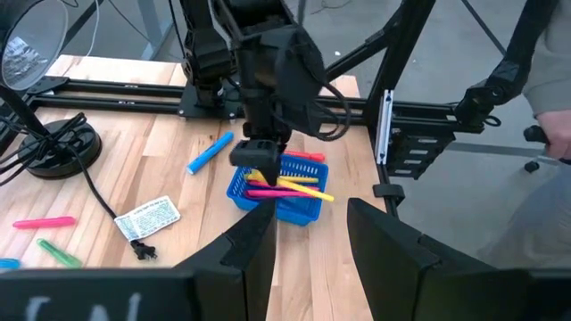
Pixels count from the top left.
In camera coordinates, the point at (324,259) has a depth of 47 centimetres.
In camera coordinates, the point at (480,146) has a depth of 186 centimetres.
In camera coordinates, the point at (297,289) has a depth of 44 centimetres.
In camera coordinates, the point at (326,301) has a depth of 44 centimetres.
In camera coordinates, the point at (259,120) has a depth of 39 centimetres.
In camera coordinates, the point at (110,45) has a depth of 212 centimetres.
